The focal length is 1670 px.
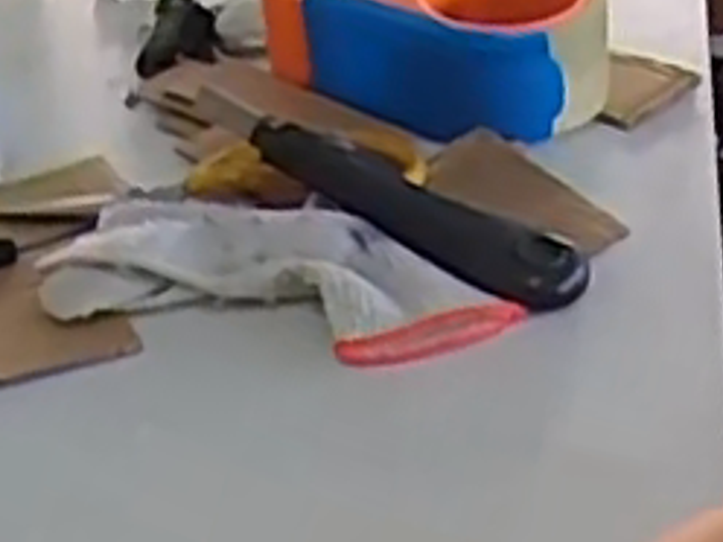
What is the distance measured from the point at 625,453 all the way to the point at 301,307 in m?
0.142

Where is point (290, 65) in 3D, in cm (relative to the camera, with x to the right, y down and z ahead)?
(-3.3, -9.6, 78.3)

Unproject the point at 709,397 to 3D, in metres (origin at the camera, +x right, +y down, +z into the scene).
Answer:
(0.118, 0.043, 0.563)

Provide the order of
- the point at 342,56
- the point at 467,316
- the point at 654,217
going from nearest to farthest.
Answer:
the point at 467,316, the point at 654,217, the point at 342,56

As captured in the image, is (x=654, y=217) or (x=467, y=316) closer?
(x=467, y=316)

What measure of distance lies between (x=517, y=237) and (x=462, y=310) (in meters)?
0.041

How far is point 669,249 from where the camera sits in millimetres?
653

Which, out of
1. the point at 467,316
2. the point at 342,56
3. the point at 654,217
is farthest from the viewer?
the point at 342,56

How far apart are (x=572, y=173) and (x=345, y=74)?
0.123m

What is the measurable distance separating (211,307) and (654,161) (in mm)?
207

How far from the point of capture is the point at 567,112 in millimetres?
731

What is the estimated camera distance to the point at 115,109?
79.5cm

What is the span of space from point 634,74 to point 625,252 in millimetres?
127

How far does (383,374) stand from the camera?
59.9 centimetres

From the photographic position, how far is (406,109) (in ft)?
2.486

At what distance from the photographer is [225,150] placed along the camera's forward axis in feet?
2.327

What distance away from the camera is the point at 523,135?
0.739m

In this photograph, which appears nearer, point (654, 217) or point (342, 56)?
point (654, 217)

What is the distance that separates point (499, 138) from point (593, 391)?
180 mm

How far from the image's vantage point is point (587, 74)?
729mm

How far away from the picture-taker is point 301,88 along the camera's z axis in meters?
0.777

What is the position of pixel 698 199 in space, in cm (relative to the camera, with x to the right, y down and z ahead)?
(14.0, -3.0, 68.8)
